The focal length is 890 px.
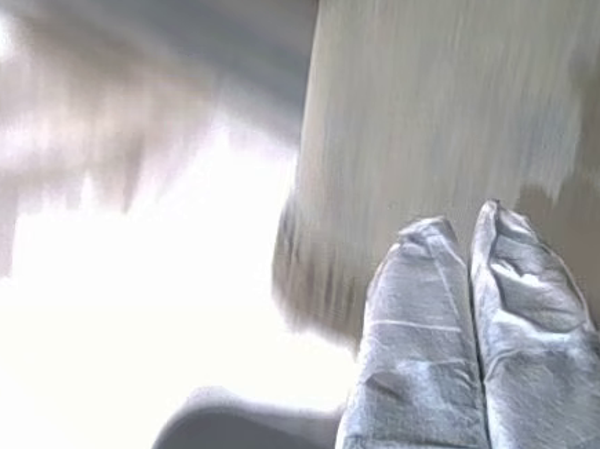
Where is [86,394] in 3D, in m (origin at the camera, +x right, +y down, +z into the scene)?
(-0.167, 0.135, 0.722)

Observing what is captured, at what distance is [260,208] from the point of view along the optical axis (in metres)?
0.683

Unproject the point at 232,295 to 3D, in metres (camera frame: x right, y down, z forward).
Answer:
(-0.049, 0.054, 0.684)

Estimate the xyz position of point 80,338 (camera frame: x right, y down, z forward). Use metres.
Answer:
(-0.173, 0.091, 0.732)

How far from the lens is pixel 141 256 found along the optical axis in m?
0.720

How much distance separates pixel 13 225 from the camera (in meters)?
0.775

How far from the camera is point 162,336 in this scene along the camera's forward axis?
70.3cm

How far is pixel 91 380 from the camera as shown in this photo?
72.2 cm

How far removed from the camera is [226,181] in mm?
700

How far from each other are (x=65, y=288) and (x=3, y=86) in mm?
191

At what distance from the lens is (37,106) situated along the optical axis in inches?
30.83

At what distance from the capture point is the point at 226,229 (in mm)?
693

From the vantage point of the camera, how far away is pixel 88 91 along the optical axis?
30.12 inches
